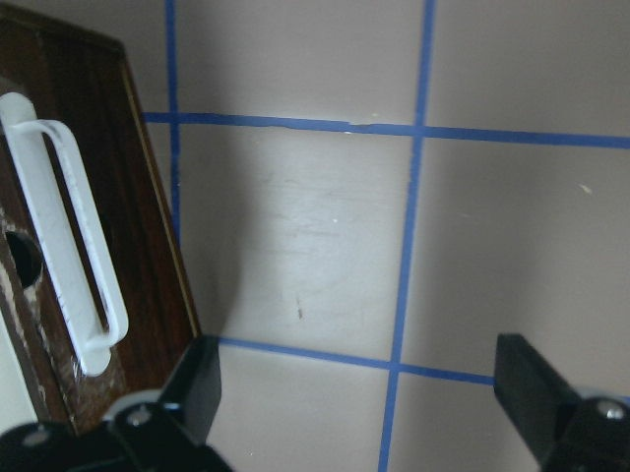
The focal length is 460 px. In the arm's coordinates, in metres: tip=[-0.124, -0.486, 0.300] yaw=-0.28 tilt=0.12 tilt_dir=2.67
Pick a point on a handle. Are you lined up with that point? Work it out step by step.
Handle: pixel (23, 127)
Where the gripper would land: (378, 219)
Error right in the image ≈ -0.227 m
Error up in the image ≈ 0.087 m
Image right, in the arm's axes = (cos(yaw), sin(yaw)) = (cos(-0.28), sin(-0.28)) = (0.961, -0.276)
Image up, in the arm's axes = (-sin(yaw), cos(yaw)) = (0.276, 0.961)
Move = error right × image right + error up × image up = -0.227 × (0.961, -0.276) + 0.087 × (0.276, 0.961) = (-0.194, 0.146) m
Goal = tip + move = (-0.124, -0.486) + (-0.194, 0.146) = (-0.318, -0.340) m
Distance to move = √((-0.194)² + 0.146²) = 0.243 m
Lined up (within 0.02 m)? 0.243 ≥ 0.02, so no
